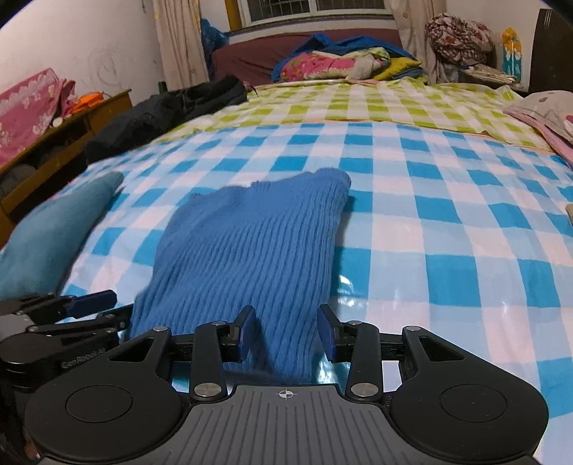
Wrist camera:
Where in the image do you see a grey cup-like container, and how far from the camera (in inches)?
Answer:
The camera can't see the grey cup-like container from here.
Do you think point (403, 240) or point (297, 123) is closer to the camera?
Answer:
That would be point (403, 240).
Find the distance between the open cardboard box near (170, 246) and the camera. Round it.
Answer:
This photo doesn't show any open cardboard box.
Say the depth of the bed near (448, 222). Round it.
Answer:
Depth: 11 inches.
